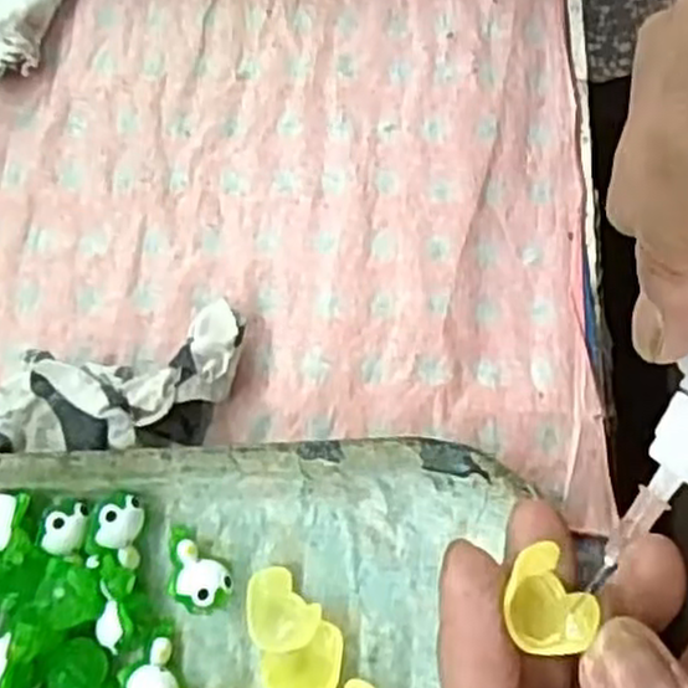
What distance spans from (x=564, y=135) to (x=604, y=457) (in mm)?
117

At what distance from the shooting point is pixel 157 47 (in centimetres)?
32.5

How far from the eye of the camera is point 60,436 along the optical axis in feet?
0.93

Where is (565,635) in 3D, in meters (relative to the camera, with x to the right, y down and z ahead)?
(0.047, 0.060, 0.198)

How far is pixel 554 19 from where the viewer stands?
33.4cm

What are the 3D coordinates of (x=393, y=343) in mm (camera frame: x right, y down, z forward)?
(17, -1, 298)

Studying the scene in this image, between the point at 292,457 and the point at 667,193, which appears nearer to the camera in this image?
the point at 667,193

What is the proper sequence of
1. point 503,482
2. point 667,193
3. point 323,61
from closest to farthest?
point 667,193 → point 503,482 → point 323,61

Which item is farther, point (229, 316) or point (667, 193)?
point (229, 316)

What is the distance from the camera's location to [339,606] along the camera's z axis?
0.28m

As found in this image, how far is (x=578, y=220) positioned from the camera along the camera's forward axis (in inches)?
12.44

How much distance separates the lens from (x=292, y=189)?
312mm

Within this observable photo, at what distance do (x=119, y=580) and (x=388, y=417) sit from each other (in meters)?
0.09

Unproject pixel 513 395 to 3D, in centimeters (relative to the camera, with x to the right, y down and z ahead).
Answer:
(5.6, 1.6, 29.6)

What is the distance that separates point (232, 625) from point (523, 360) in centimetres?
12.0

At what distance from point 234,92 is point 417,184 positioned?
0.08 m

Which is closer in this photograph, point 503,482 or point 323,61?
point 503,482

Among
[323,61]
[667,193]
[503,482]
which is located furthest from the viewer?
[323,61]

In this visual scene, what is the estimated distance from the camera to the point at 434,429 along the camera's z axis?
0.29 m

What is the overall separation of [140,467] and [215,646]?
2.16 inches

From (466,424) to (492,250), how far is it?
62 mm

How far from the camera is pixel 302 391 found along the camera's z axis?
0.29m

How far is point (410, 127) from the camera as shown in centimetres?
31.6
